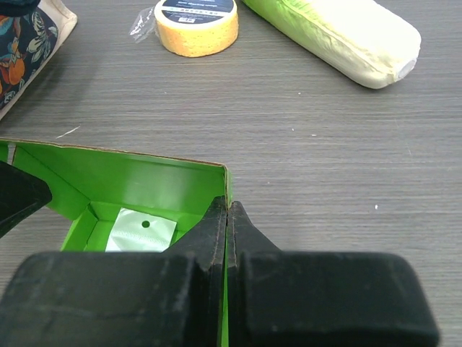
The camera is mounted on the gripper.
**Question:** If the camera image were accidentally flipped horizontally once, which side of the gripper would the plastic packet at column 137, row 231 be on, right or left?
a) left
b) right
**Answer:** b) right

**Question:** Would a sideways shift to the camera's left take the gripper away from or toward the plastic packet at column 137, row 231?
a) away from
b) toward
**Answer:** b) toward

